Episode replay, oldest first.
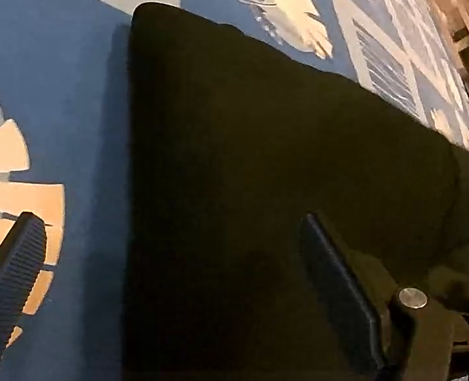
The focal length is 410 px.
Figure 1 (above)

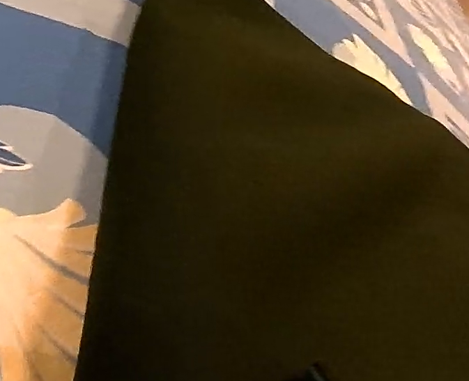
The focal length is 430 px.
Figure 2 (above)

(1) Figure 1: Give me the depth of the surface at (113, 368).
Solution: Around 5 in.
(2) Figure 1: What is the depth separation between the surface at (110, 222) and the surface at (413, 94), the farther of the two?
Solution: The surface at (413, 94) is farther by 14 in.
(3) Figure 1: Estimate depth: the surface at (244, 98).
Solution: Maybe 7 in.
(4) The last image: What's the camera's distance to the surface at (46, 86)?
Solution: I'd estimate 6 in.
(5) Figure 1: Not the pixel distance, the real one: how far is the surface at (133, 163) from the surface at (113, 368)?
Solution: ~3 in
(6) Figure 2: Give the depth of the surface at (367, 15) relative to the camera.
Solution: Looks like 19 in.
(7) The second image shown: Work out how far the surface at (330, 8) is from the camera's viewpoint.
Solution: 16 in from the camera.
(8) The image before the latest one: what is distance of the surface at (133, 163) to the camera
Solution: Estimated at 7 in.
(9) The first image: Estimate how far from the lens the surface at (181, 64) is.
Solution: 7 in, roughly.
